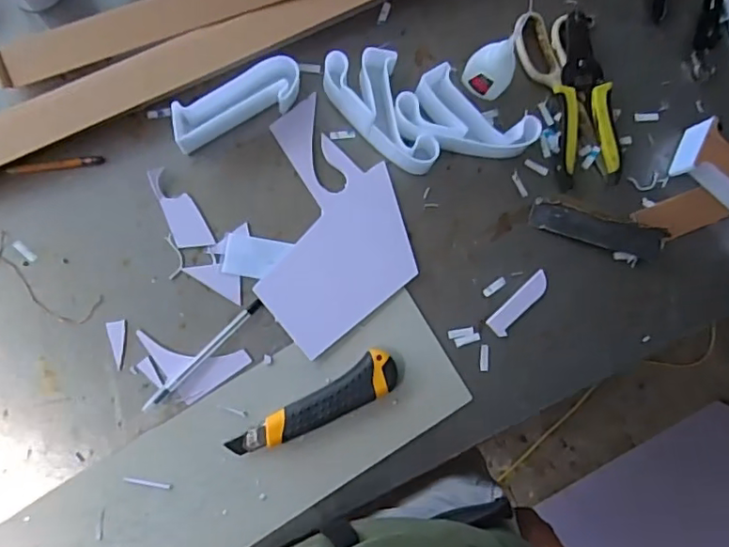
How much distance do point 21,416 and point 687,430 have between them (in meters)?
1.352

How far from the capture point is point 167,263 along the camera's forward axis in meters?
0.551

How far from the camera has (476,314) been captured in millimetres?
575

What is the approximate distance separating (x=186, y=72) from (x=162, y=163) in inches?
3.84

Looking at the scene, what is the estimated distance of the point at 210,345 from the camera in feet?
1.792

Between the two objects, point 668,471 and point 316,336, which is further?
point 668,471

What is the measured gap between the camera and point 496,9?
612mm

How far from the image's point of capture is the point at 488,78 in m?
0.561

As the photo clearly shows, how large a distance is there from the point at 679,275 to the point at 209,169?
1.617ft

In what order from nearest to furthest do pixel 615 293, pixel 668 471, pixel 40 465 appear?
pixel 40 465 < pixel 615 293 < pixel 668 471

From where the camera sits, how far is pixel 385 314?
0.565 m

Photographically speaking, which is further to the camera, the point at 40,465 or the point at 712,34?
the point at 712,34

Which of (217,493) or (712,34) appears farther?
(712,34)

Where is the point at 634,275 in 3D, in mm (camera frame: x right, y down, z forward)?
(278, 2, 598)

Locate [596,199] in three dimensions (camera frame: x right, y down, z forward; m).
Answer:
(0.237, -0.076, 0.595)

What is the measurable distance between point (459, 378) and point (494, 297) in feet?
0.287

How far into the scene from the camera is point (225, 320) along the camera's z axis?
550 millimetres

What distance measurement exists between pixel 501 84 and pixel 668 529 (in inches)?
43.61

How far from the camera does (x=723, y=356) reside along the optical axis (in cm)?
136.3

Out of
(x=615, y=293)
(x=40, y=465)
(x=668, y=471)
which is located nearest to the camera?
(x=40, y=465)

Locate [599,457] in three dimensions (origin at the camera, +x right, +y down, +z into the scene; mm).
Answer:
(549, 429, 1356)

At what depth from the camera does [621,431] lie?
4.468 feet

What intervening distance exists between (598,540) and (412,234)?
1048 mm
